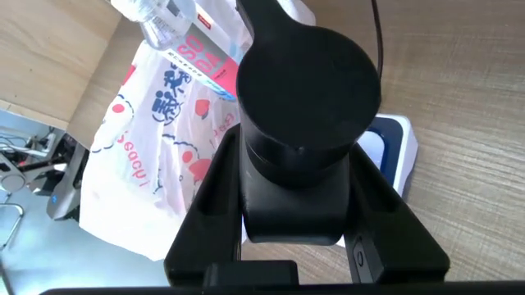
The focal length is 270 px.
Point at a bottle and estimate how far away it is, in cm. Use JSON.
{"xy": [194, 44], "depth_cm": 24.2}
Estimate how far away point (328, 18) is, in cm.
34.9
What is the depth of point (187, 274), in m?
0.068
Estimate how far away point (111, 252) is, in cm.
157.8
